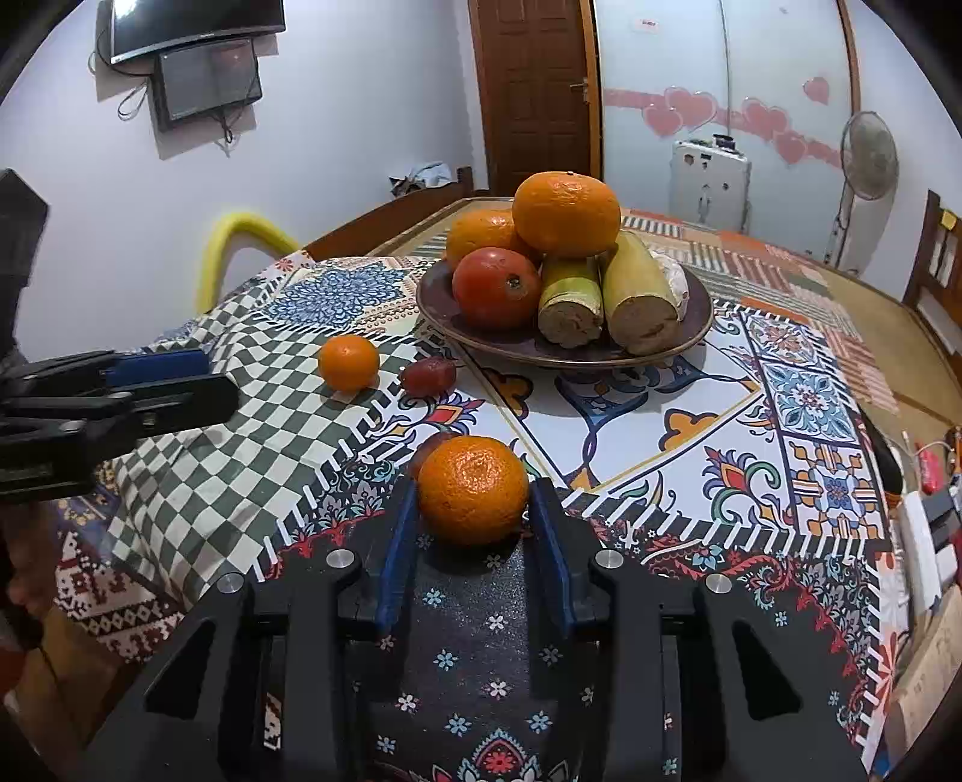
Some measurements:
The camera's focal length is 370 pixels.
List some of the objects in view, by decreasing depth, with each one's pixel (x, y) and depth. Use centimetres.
white suitcase: [709, 186]; 116.3 cm
yellow tube: [213, 265]; 99.0 cm
brown wooden chair: [359, 236]; 85.6 cm
brown plate: [435, 300]; 23.1 cm
dark red grape: [431, 376]; 18.3 cm
dark red grape: [424, 450]; 15.8 cm

